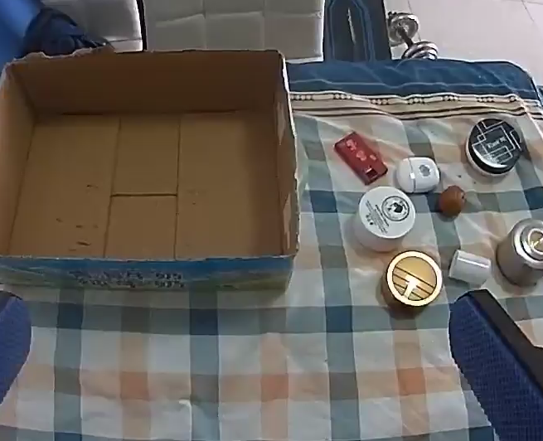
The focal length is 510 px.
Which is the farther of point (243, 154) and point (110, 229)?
point (243, 154)

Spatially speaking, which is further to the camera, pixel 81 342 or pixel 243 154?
pixel 243 154

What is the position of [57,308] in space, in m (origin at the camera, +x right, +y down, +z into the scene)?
(-0.235, 0.105, 0.530)

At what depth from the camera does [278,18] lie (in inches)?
40.68

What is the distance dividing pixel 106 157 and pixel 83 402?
0.996 feet

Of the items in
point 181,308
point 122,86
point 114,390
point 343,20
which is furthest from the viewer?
point 343,20

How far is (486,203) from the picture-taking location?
2.034 feet

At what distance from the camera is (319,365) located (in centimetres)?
52.4

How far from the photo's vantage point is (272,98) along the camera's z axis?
0.639 m

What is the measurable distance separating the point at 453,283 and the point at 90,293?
1.357ft

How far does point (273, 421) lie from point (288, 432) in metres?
0.019

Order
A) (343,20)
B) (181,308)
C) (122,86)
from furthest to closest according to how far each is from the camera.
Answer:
(343,20) → (122,86) → (181,308)

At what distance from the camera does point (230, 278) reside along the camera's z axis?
1.677 ft

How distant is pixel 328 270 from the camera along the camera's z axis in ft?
1.878

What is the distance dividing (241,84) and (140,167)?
0.163 metres

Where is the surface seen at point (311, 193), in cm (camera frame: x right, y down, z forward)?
(4.8, -3.2, 61.8)

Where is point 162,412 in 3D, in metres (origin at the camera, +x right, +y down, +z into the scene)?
(-0.107, 0.199, 0.489)

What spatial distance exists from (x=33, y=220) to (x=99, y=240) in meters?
0.092

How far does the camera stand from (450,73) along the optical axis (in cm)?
69.3

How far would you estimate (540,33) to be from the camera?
6.121 ft

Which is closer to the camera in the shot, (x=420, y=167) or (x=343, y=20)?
(x=420, y=167)

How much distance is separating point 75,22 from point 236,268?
2.988 feet

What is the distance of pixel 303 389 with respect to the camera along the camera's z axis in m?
0.512
